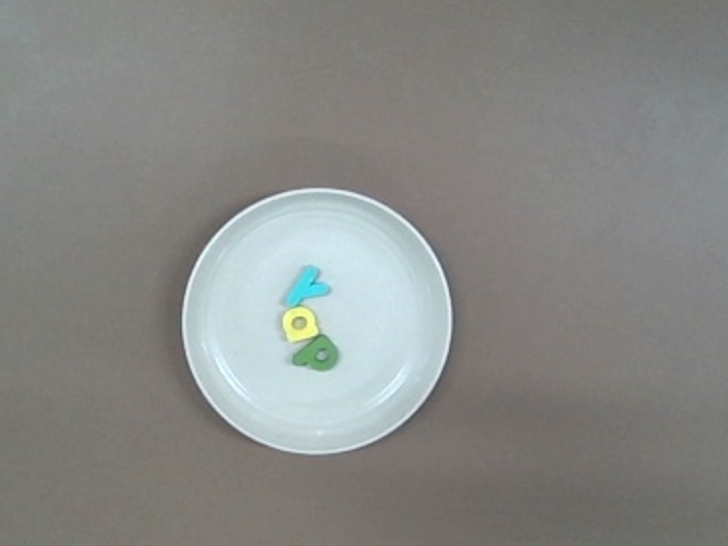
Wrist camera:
[INFO] sensor-to-spot at pixel (612,248) distance: 606 millimeters.
[INFO] sensor-to-spot at pixel (517,519) distance: 620 millimeters.
[INFO] sensor-to-spot at pixel (657,226) distance: 608 millimeters.
[INFO] sensor-to-spot at pixel (461,293) distance: 597 millimeters.
[INFO] sensor-to-spot at pixel (382,74) distance: 574 millimeters.
[INFO] sensor-to-spot at pixel (380,313) distance: 587 millimeters.
